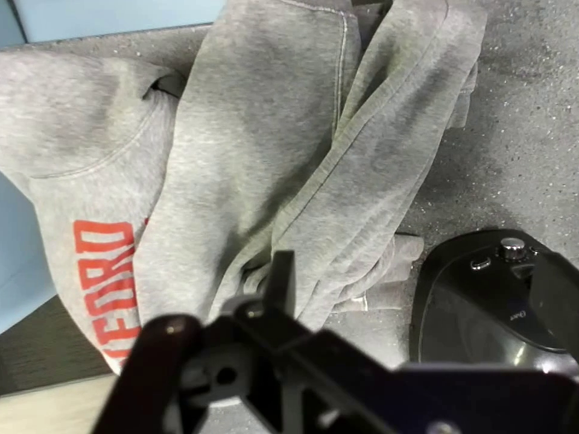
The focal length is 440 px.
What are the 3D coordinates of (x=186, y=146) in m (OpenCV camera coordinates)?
(-0.082, -0.057, 0.368)

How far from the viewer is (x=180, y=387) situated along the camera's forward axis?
93mm

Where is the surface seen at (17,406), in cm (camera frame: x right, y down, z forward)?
(-100.1, 70.5, 174.0)

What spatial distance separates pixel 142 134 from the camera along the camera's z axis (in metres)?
0.365

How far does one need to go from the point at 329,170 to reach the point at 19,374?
5.916ft

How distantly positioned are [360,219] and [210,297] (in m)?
0.190

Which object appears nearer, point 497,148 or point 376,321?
point 497,148

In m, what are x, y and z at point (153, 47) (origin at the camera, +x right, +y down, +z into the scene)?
(-0.115, -0.145, 0.390)

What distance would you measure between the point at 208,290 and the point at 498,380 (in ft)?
1.293

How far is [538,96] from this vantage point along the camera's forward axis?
443 millimetres

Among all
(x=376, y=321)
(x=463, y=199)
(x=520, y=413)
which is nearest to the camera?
(x=520, y=413)

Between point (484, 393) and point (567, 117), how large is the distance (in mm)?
478

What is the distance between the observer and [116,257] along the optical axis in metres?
0.441

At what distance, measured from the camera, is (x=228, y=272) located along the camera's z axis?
44.2cm

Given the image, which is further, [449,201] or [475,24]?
[449,201]

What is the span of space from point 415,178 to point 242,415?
1.325 ft

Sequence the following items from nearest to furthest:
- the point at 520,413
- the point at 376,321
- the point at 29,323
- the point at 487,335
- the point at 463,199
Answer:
the point at 520,413
the point at 487,335
the point at 463,199
the point at 376,321
the point at 29,323

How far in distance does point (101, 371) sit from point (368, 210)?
66.31 inches

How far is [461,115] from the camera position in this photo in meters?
0.426

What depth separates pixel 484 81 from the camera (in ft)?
1.414

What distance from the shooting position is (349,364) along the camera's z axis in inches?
3.43

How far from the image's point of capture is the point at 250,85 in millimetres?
340

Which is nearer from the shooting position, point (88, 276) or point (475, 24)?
point (475, 24)
